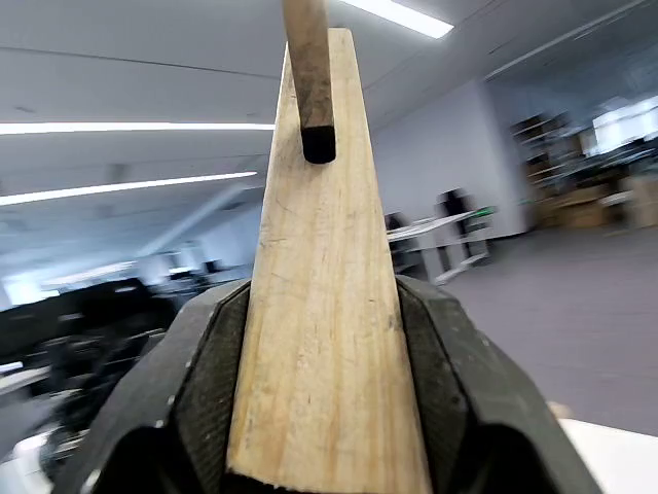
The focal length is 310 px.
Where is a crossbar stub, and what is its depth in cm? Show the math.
Location: (307, 62)
Edges: (293, 83), (330, 78)
Size in pixels = sqrt((330 - 293)**2 + (83 - 78)**2) = 37 px
Actual size ~ 1.2 cm
Distance = focal length * actual size / size in pixels = 310 * 1.2 / 37 = 10.1 cm
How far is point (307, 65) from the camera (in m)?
0.096
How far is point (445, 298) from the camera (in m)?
0.073
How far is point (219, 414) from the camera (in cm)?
6.4
